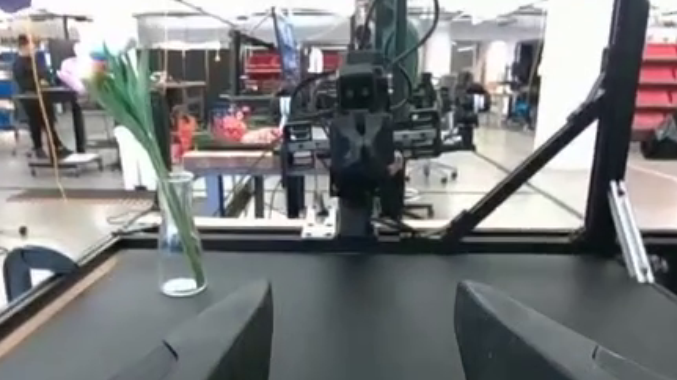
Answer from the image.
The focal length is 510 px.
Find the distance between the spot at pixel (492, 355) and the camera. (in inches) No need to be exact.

3 in

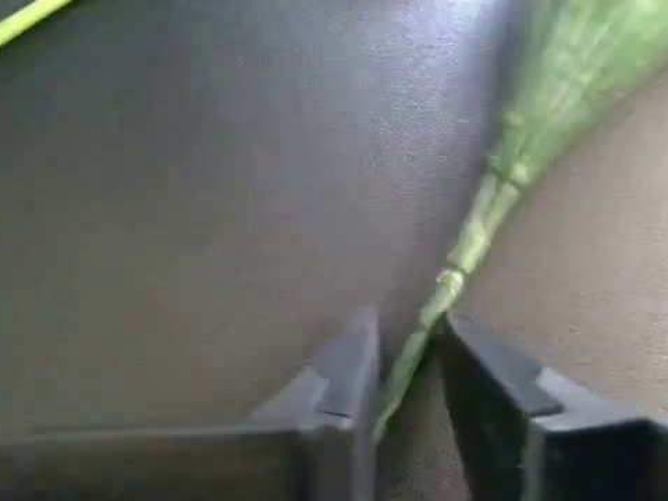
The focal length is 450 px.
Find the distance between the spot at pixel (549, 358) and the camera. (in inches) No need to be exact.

4 in

